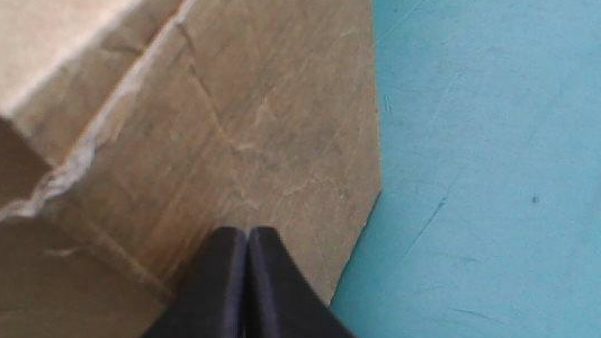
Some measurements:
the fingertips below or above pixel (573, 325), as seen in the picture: Above
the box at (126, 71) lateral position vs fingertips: Left: 0.018 meters
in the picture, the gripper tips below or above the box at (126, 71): Below
